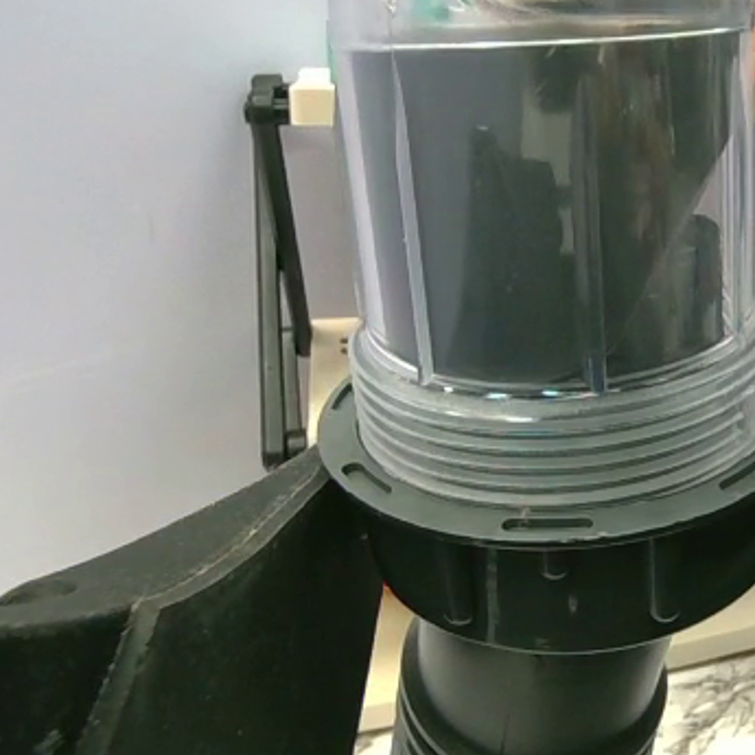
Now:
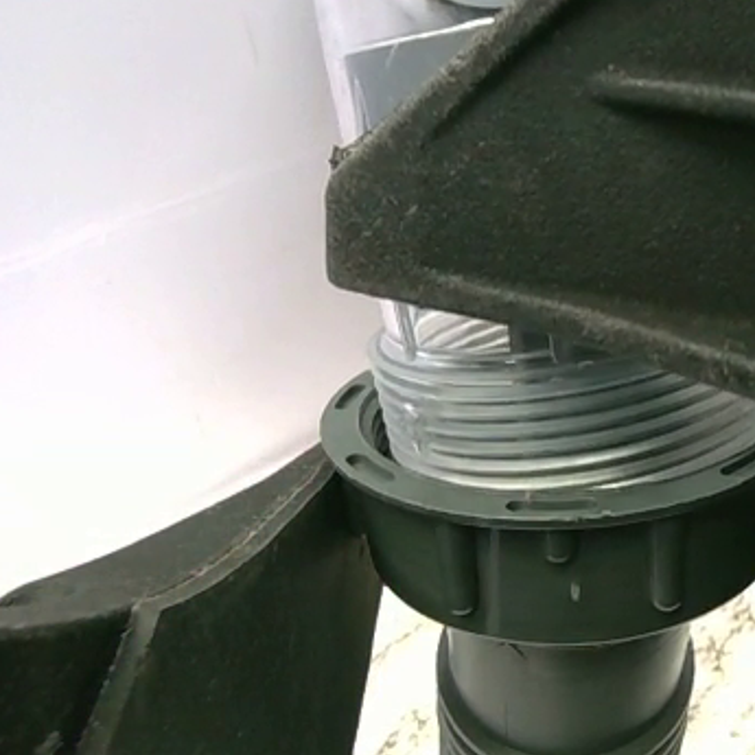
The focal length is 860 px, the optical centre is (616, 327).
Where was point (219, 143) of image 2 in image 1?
[96, 321]
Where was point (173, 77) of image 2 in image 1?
[62, 255]
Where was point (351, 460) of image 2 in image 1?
on the gripper
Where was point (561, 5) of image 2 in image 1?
moved
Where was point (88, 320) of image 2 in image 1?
out of view
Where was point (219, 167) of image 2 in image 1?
[92, 344]
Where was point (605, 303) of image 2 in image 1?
moved
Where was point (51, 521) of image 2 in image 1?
out of view
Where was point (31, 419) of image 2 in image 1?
out of view
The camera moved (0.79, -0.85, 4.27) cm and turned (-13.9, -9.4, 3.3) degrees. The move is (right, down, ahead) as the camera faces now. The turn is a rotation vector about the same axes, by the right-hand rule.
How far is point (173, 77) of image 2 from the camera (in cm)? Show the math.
In image 1: (62, 255)
Lens distortion: too large to triangulate
Depth by eye ≈ 58.5 cm
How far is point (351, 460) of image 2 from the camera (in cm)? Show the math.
In image 1: it moves with the camera, so can't triangulate
Depth by eye ≈ 11.1 cm
